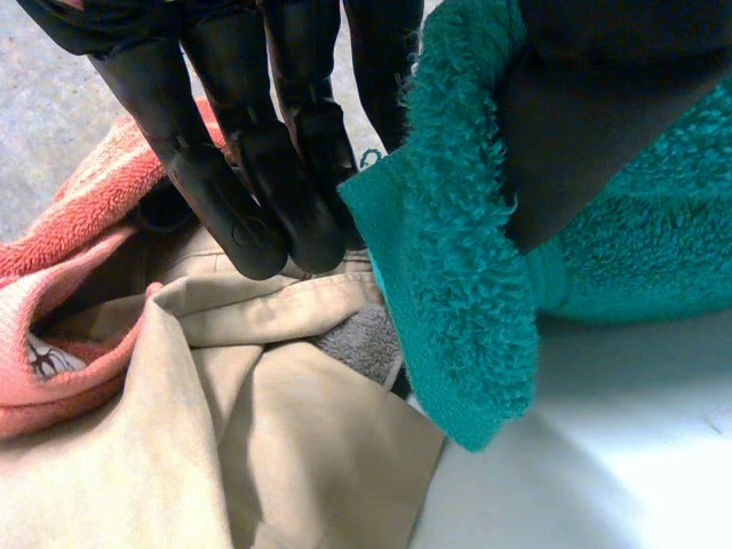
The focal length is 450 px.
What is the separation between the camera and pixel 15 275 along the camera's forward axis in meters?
0.179

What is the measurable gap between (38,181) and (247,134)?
0.542 metres

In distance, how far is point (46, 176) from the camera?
52.8 centimetres

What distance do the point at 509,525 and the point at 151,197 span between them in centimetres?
21.3

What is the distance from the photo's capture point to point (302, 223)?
0.125 m

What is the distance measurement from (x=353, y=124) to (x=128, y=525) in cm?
55.2

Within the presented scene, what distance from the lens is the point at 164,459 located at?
12.9 cm

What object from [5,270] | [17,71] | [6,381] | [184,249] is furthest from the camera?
[17,71]

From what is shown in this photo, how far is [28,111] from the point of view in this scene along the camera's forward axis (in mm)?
510

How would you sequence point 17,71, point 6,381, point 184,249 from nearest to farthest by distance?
point 6,381 → point 184,249 → point 17,71

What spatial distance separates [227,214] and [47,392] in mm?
79

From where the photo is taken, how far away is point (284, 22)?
0.383 ft

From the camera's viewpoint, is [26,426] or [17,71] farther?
[17,71]

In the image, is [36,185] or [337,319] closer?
[337,319]

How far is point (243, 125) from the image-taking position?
0.409ft

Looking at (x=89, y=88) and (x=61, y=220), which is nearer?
(x=61, y=220)

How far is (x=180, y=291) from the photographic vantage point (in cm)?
19.1

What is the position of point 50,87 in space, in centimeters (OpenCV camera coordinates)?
(-36.2, -21.9, 51.0)

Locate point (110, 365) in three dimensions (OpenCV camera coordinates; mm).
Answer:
(-89, 30, 154)

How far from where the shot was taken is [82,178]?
24.1cm

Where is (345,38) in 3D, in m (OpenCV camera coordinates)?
(-0.027, -0.308, 0.572)

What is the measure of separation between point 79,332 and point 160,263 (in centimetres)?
5.2

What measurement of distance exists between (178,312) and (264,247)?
9.3 centimetres
